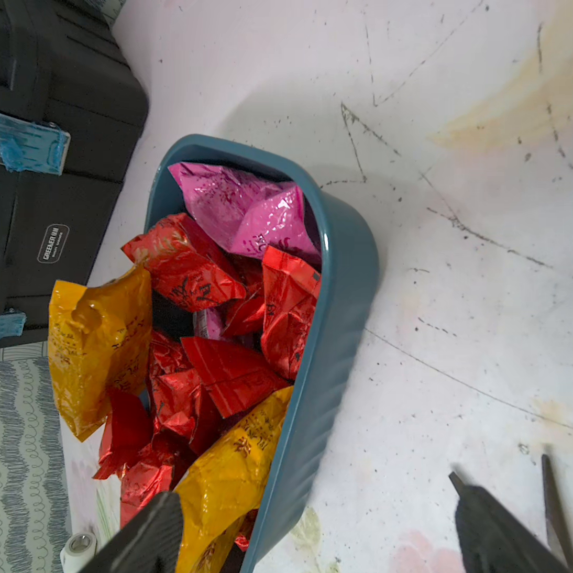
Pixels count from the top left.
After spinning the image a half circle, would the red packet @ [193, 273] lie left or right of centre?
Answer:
Right
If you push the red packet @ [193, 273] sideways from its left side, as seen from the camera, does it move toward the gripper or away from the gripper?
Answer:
Toward the gripper
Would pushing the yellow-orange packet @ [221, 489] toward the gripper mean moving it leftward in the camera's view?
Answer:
No
